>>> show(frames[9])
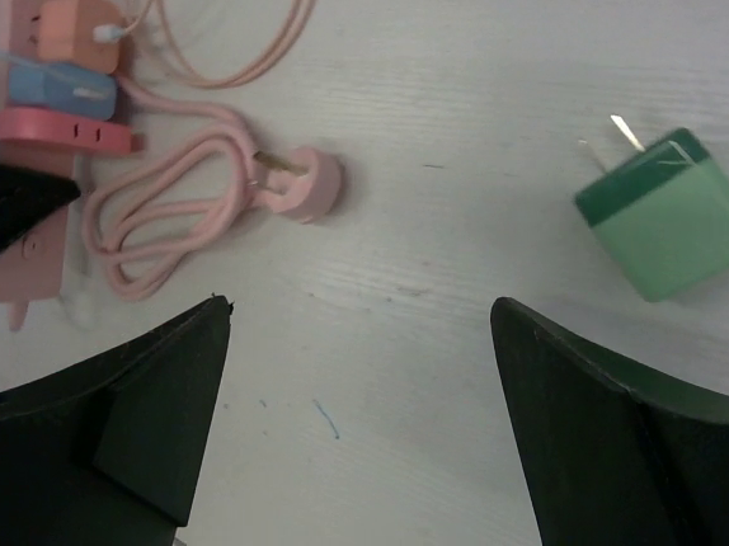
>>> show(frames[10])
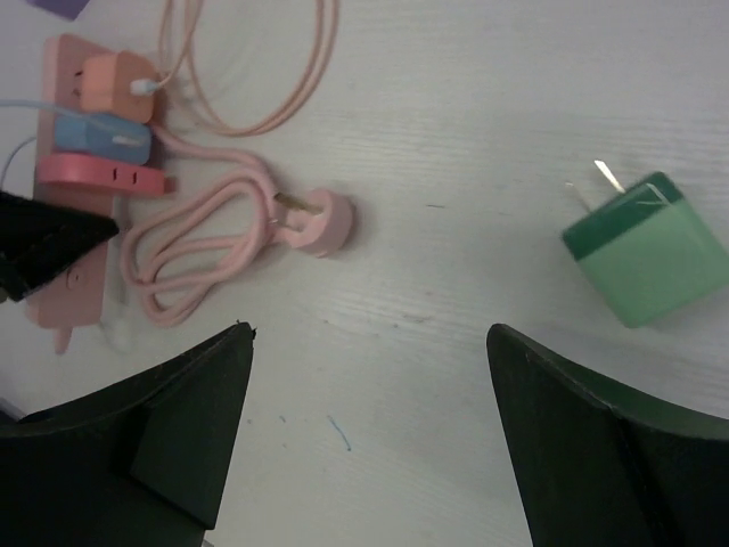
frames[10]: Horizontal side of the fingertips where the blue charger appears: left
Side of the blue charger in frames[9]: left.
